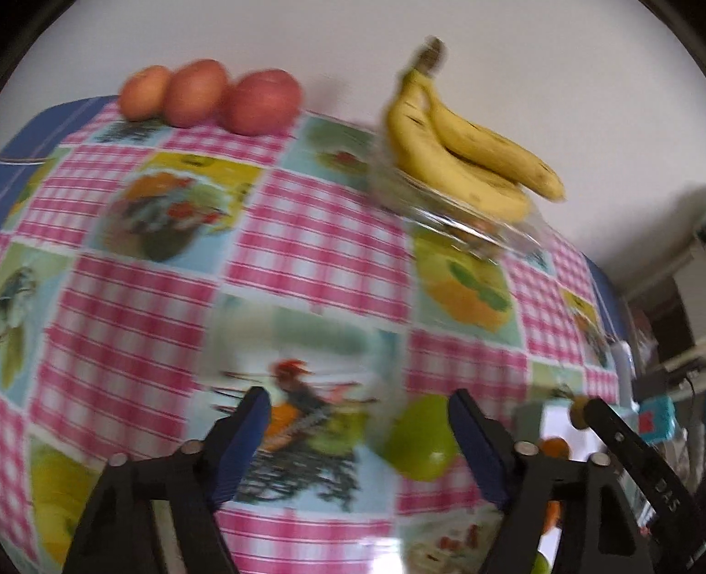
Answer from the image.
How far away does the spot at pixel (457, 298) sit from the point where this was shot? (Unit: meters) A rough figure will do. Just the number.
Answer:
0.21
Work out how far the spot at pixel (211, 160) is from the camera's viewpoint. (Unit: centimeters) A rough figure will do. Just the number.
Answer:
20
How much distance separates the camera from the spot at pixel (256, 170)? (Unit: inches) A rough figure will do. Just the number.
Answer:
8
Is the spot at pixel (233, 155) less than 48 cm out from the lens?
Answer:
Yes.
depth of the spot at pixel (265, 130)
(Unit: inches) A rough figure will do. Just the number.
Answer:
9
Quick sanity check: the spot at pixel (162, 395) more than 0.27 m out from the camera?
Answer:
No.
